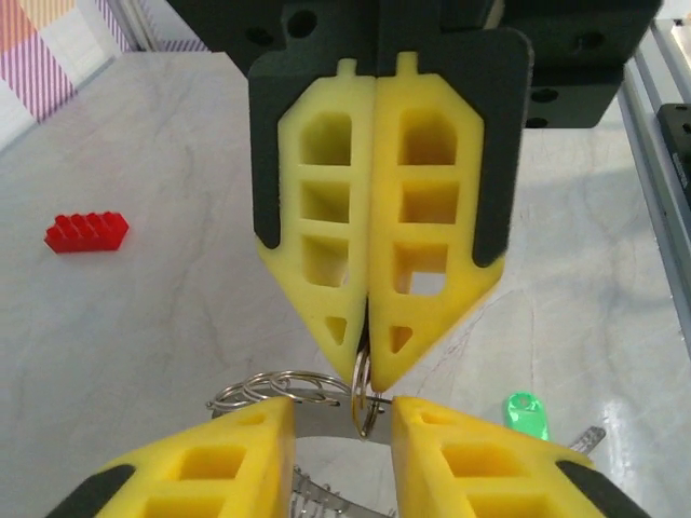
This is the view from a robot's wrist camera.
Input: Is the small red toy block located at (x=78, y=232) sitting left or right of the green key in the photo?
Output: left
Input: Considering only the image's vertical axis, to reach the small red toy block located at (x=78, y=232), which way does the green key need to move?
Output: up
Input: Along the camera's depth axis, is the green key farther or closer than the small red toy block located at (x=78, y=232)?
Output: closer
